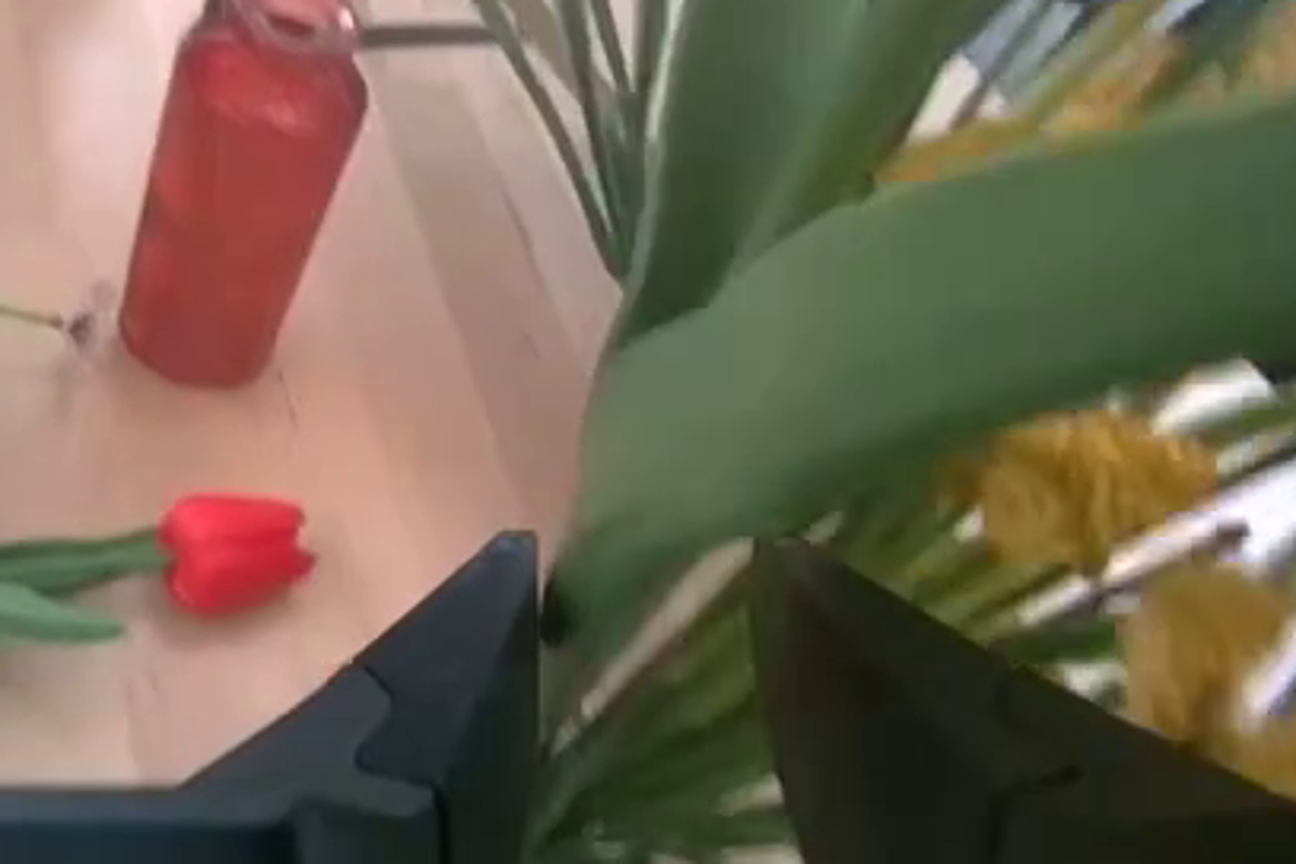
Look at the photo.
In this picture, how far from the camera is the red tulip?
Answer: Measured from the camera, the red tulip is 28.4 centimeters away.
Would you mind estimating how wide the red tulip is?
Answer: To grasp the red tulip, the gripper must open about 3.7 centimeters.
